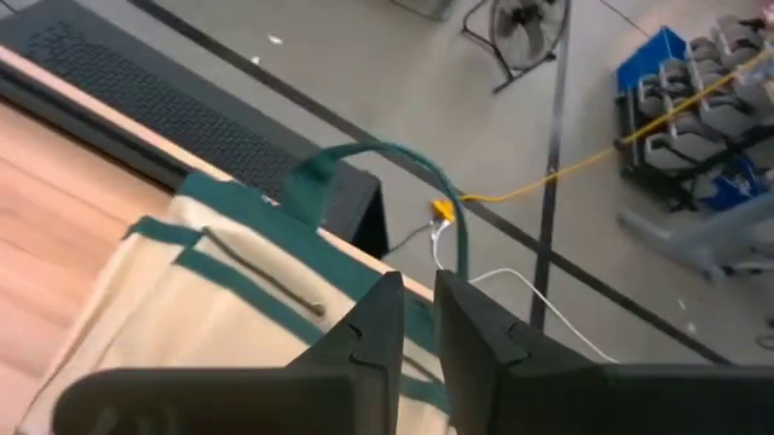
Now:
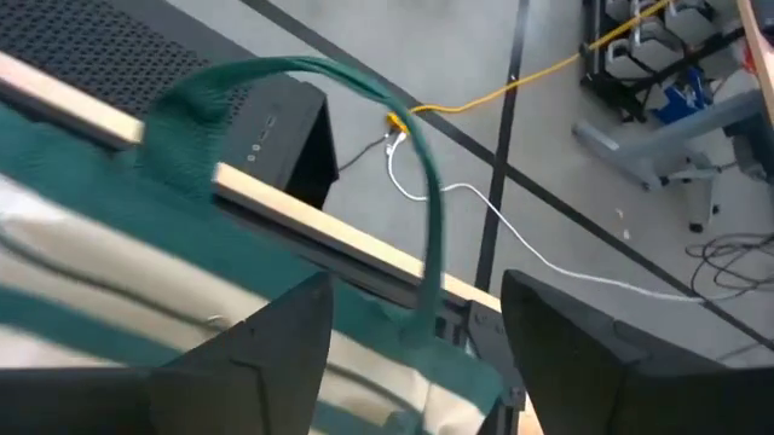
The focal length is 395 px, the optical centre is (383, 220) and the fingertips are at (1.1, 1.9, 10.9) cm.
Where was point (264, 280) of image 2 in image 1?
[348, 283]
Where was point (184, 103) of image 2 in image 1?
[310, 167]
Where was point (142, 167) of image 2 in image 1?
[287, 206]
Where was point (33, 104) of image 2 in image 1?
[208, 177]
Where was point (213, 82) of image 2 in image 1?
[330, 155]
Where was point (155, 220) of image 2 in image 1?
[292, 238]
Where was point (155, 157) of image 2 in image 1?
[291, 203]
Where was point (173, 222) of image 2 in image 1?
[302, 241]
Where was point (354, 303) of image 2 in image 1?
[410, 307]
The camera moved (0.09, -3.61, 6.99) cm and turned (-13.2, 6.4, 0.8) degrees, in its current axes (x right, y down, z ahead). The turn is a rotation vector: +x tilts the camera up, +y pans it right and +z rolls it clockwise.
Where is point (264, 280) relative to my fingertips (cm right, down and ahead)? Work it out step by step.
In image 1: (348, 283)
Lens distortion: small
Without the rotation = (348, 283) rotated by (13.2, -6.4, -0.8) degrees = (304, 192)
Shift in y = 192 - 280 = -88 px
Pixels from centre = 192 - 220 = -28 px
Depth = (focal length × move down - pixels from centre × move ahead) / shift = (395 × (-3.61) - (-28) × 6.99) / (-88) = (-1425.95 - (-195.72)) / (-88) = -1230.23 / (-88) = 14.0 cm
Right of the camera = (x - centre x) × depth / focal length = (264 - 383) × 14.0 / 395 = -4.2 cm
Down from the camera = (y - centre y) × depth / focal length = (280 - 220) × 14.0 / 395 = 2.1 cm
Offset = (right, down, depth) - fingertips = (-4.2, 2.1, 14.0) - (1.1, 1.9, 10.9) = (-5.3, 0.2, 3.1) cm
Between the fingers? no
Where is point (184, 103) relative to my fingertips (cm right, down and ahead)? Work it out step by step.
In image 1: (310, 167)
Lens distortion: small
Without the rotation = (310, 167) rotated by (13.2, -6.4, -0.8) degrees = (256, 68)
Shift in x = 256 - 184 = 72 px
Pixels from centre = 256 - 383 = -127 px
Depth = (focal length × move right - pixels from centre × move ahead) / shift = (395 × 0.09 - (-127) × 6.99) / 72 = (35.55 - (-887.73)) / 72 = 923.28 / 72 = 12.8 cm
Right of the camera = (x - centre x) × depth / focal length = (184 - 383) × 12.8 / 395 = -6.4 cm
Down from the camera = (y - centre y) × depth / focal length = (103 - 220) × 12.8 / 395 = -3.8 cm
Offset = (right, down, depth) - fingertips = (-6.4, -3.8, 12.8) - (1.1, 1.9, 10.9) = (-7.5, -5.7, 1.9) cm
Between the fingers? no
